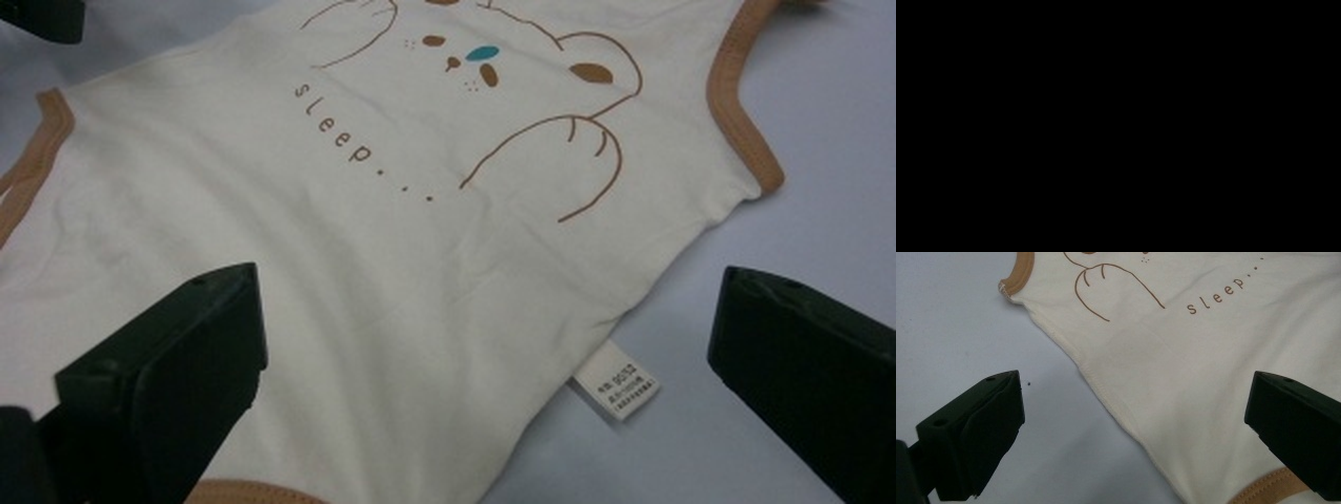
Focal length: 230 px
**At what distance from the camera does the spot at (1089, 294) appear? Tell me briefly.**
Depth: 178 mm.

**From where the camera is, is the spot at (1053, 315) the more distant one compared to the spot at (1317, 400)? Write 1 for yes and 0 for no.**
1

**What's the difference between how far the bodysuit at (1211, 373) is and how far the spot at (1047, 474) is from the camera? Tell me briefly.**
My estimate is 36 mm.

